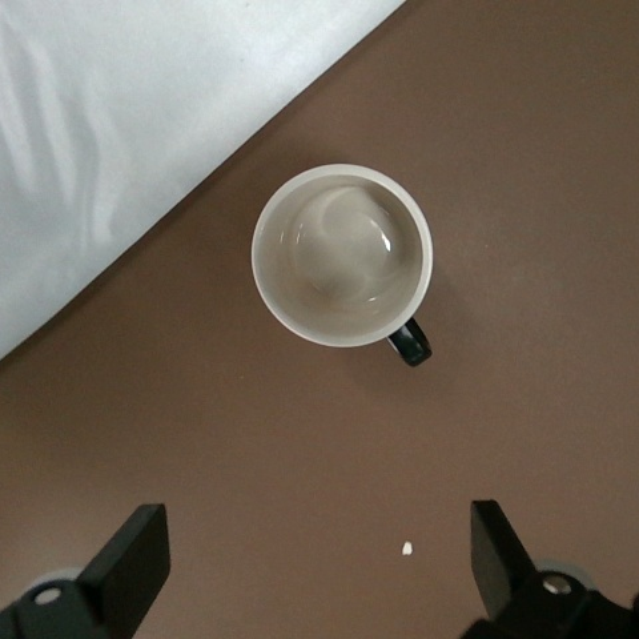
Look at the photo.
The true width of the cup is 3.7 in.
Seen from the camera, the cup lies at a depth of 13.7 in.
